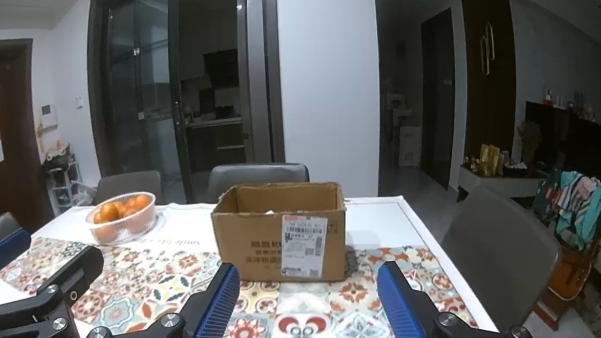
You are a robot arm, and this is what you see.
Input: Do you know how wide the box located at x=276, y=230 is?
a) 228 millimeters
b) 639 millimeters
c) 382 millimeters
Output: a
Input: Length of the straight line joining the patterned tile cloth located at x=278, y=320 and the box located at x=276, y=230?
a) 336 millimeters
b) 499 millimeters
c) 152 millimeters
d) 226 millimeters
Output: c
